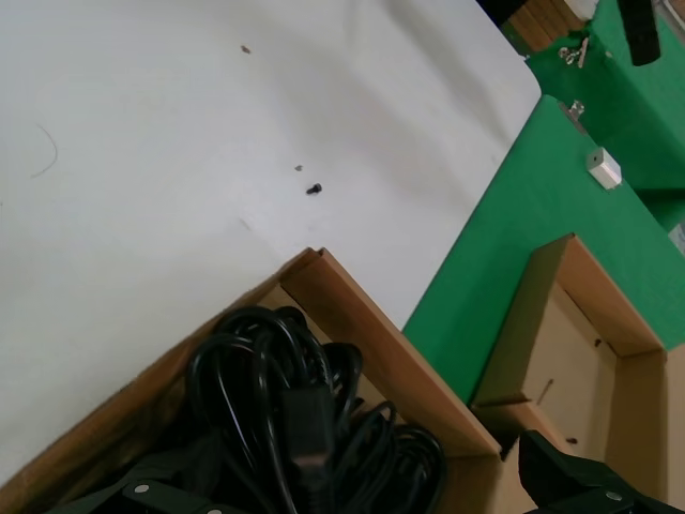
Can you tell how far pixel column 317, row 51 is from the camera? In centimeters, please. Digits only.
40.5
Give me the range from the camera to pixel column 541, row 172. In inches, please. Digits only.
23.3
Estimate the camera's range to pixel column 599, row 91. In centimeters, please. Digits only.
109.3
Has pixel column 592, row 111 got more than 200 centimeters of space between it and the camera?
No.
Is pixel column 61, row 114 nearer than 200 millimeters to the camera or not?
No.
